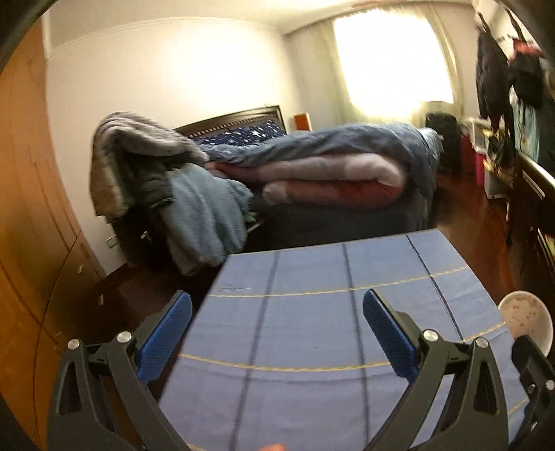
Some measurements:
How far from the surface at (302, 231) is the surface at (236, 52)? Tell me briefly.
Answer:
Straight line: 2.80 metres.
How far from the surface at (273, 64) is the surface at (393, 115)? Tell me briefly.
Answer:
Straight line: 1.94 metres.
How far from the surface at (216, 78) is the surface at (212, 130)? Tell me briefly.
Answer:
Straight line: 0.74 metres.
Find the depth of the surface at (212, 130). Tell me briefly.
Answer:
Its depth is about 2.11 metres.
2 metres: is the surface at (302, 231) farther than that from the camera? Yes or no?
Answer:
No.
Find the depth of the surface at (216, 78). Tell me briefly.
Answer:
That's 2.03 metres.
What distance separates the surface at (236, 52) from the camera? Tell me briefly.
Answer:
It's roughly 2.10 metres from the lens.
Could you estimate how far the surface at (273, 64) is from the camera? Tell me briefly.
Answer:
It's about 2.54 metres away.
